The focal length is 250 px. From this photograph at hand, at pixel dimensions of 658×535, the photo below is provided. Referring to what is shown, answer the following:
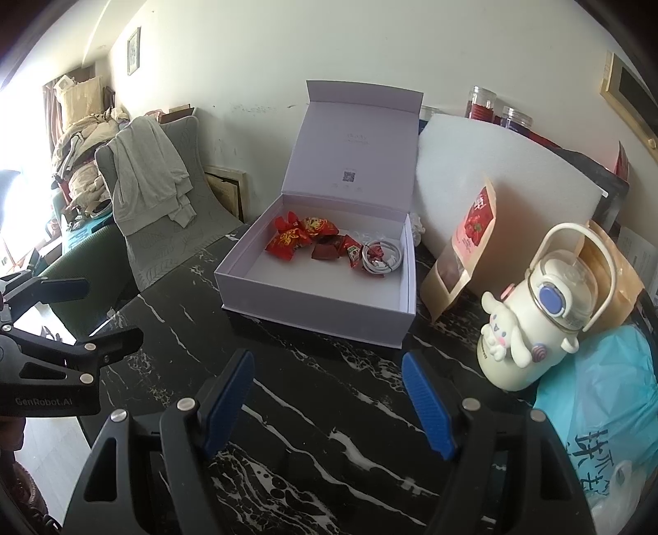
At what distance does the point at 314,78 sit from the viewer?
1.737 feet

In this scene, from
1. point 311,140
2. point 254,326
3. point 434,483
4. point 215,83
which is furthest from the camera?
point 215,83

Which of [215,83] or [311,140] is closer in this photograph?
[311,140]

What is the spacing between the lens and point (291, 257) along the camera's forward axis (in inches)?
13.95

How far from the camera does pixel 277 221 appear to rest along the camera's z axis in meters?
0.381

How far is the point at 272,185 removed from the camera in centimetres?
85.9

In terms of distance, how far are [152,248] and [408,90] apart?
89.3 centimetres

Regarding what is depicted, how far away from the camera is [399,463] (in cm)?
18.3

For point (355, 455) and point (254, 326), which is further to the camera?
point (254, 326)

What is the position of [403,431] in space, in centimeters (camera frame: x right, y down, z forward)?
(7.3, 14.1, 20.6)

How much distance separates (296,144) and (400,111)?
218 millimetres

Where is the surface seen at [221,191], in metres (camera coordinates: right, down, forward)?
(-0.472, -0.410, 0.997)

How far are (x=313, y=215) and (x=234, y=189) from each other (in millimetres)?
694

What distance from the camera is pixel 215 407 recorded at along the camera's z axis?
71 mm

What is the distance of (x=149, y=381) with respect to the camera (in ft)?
0.709

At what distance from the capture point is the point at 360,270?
0.364 meters

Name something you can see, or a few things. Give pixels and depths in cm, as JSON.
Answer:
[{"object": "open white gift box", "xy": [312, 297], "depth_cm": 25.0}]

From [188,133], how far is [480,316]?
3.604 feet
